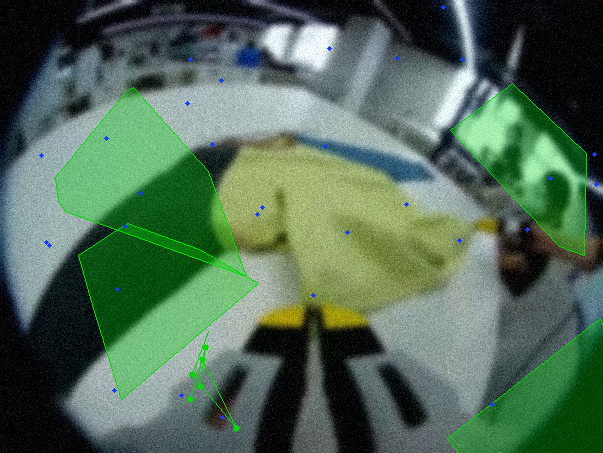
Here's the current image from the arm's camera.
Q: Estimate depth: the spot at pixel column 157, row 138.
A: 0.259 m.
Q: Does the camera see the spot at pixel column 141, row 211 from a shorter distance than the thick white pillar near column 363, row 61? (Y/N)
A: Y.
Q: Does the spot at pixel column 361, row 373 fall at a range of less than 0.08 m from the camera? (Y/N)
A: Y.
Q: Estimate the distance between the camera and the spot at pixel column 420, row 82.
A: 3.265 m.
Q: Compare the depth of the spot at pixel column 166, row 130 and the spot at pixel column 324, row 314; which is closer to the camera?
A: The spot at pixel column 324, row 314.
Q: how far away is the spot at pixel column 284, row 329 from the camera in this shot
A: 0.086 m.
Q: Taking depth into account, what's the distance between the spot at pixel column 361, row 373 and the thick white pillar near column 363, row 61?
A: 4.581 m.
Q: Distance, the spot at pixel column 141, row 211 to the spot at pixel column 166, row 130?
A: 0.238 m.
